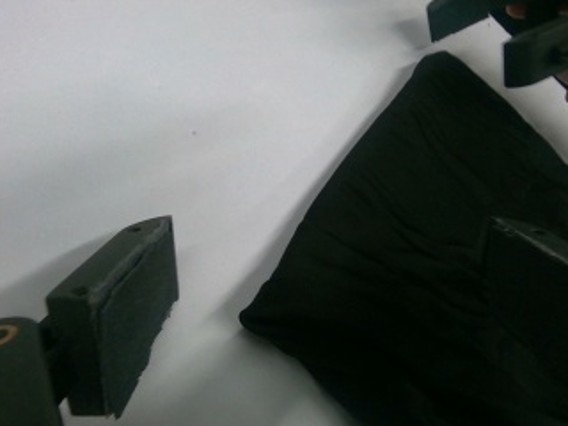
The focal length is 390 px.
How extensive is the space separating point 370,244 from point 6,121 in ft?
0.38

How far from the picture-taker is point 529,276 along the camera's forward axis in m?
0.08

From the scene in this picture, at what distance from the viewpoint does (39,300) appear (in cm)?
8.8

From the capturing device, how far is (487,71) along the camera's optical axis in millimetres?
287

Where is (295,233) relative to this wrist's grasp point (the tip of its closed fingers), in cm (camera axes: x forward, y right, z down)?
(1.4, -0.9, -0.1)

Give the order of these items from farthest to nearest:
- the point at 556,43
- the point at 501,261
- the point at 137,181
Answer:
the point at 556,43
the point at 137,181
the point at 501,261

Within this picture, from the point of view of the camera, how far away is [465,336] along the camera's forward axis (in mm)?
134

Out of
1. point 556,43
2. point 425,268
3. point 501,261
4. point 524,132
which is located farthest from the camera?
point 524,132

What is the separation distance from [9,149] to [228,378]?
0.269 ft

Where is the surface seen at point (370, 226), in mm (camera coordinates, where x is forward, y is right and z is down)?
(142, 32, 5)

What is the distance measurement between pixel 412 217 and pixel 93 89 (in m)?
0.12

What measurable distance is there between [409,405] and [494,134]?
175mm

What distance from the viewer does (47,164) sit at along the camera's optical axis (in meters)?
0.10

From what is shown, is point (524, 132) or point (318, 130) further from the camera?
point (524, 132)

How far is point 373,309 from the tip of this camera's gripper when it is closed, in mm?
29

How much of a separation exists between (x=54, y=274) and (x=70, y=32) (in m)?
0.09

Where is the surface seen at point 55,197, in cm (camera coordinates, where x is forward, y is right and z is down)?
(10.1, -5.9, -0.4)

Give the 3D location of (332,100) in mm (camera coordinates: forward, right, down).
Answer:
(178, 23, -52)

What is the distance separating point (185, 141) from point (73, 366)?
84 mm

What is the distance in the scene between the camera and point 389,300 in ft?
0.42

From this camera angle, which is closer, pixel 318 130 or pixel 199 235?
pixel 199 235

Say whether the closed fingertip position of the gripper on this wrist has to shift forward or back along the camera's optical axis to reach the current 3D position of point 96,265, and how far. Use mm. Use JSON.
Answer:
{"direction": "back", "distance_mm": 46}

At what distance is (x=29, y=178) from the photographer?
100 millimetres

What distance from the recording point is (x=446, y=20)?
0.798ft

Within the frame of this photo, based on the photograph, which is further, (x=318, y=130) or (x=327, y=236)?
(x=318, y=130)

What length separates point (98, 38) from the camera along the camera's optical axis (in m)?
0.13

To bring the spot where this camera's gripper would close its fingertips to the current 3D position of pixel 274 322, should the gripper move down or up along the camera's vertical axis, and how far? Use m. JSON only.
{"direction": "down", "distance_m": 0.022}
